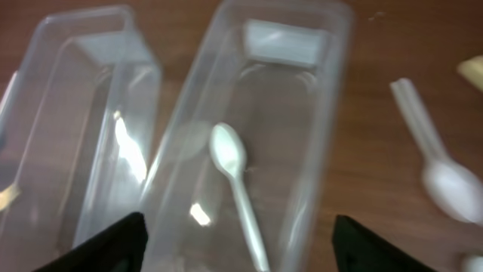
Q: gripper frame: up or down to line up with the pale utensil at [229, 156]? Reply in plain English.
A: In the tool frame, the vertical direction toward the pale utensil at [229, 156] is down.
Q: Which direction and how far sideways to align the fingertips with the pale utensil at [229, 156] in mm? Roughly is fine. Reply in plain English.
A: The lateral shift required before the jaws line up with the pale utensil at [229, 156] is 13 millimeters to the left.
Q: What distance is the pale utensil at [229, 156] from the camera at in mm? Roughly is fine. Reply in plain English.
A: The distance between the lens and the pale utensil at [229, 156] is 286 millimeters.
